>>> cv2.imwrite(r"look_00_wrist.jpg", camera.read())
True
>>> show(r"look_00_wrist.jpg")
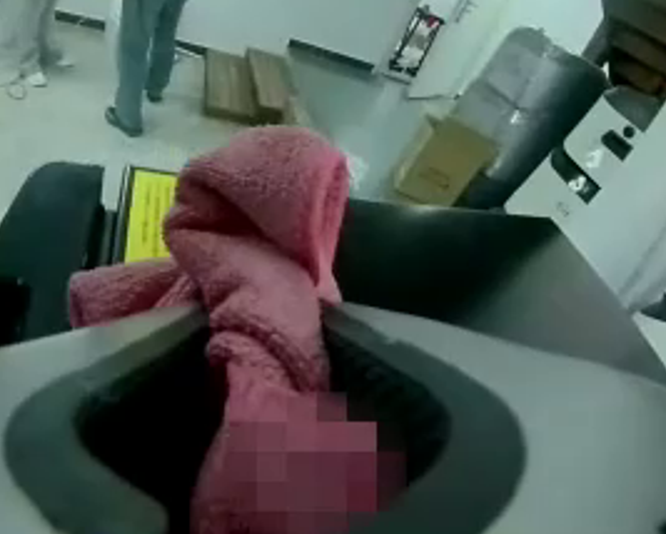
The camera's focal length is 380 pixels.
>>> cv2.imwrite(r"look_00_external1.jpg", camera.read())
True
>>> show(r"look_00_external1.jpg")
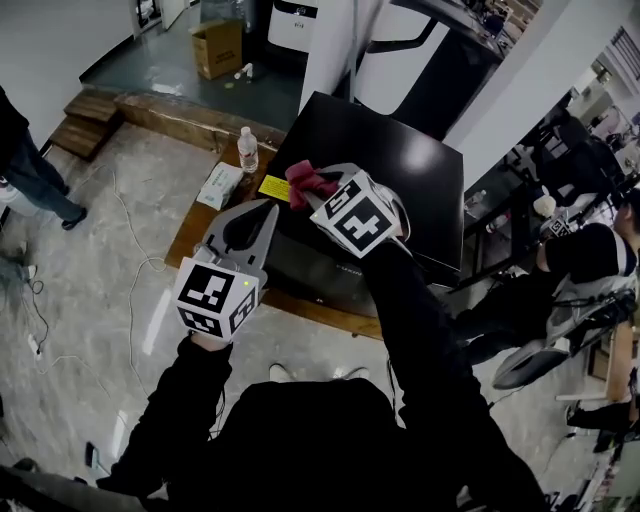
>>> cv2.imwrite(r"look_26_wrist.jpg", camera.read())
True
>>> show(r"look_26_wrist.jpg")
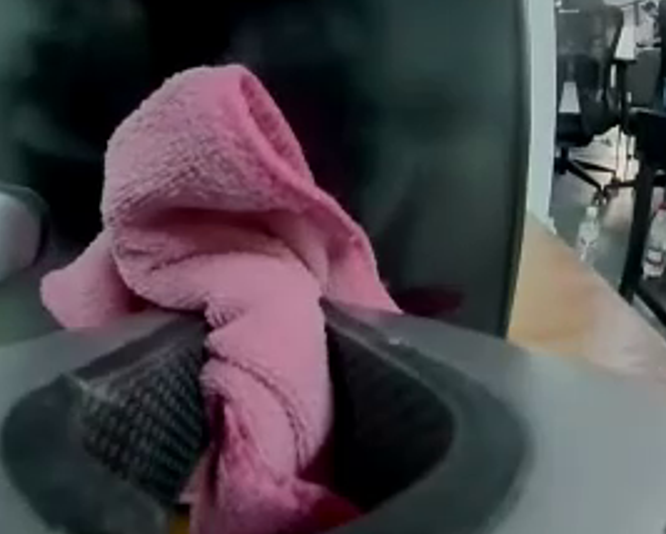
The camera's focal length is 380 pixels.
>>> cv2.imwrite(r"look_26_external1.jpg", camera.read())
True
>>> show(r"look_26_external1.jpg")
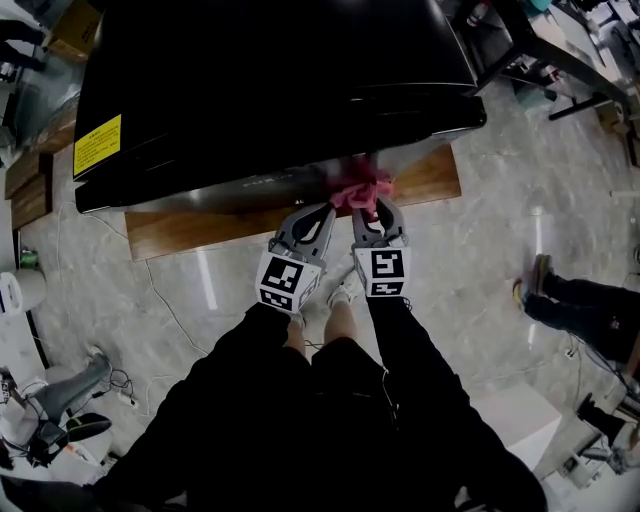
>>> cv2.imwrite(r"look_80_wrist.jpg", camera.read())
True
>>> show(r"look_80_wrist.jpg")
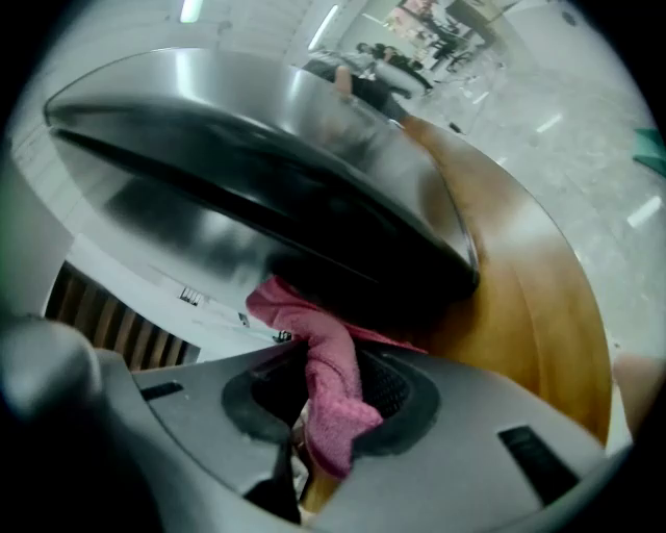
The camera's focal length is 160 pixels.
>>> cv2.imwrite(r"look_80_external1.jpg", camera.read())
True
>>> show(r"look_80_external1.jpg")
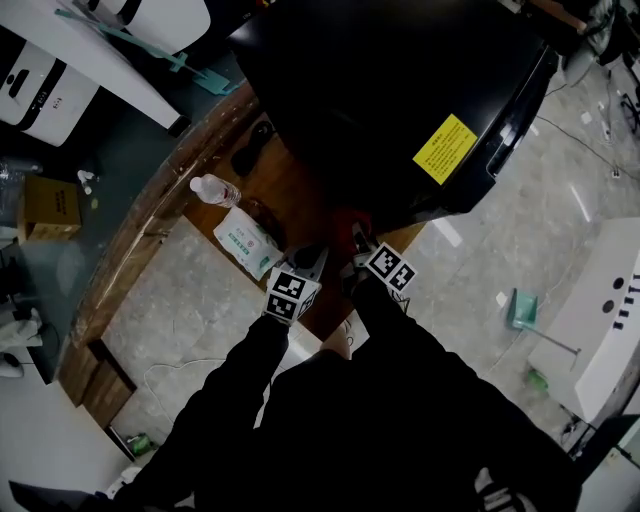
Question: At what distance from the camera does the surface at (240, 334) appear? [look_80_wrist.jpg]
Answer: Along the camera's viewing axis, the surface at (240, 334) is 1.09 metres out.

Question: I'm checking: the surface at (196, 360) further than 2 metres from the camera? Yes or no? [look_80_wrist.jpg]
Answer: no

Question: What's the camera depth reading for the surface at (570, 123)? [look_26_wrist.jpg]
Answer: Relative to the camera, the surface at (570, 123) sits at a depth of 1.72 metres.

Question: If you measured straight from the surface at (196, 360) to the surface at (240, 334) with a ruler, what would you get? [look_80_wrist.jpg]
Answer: The actual distance between the surface at (196, 360) and the surface at (240, 334) is close to 0.68 metres.

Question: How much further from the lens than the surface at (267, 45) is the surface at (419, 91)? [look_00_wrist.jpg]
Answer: How much farther the surface at (419, 91) is than the surface at (267, 45) from the camera: 0.58 metres.

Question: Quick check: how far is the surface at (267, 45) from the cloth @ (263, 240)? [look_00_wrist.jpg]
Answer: The actual distance between the surface at (267, 45) and the cloth @ (263, 240) is close to 3.32 metres.

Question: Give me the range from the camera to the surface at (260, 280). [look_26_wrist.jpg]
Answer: The depth of the surface at (260, 280) is 0.10 metres.

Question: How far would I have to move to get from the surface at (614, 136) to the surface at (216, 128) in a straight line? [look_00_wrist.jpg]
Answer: Going straight from the surface at (614, 136) to the surface at (216, 128) covers 2.17 metres.

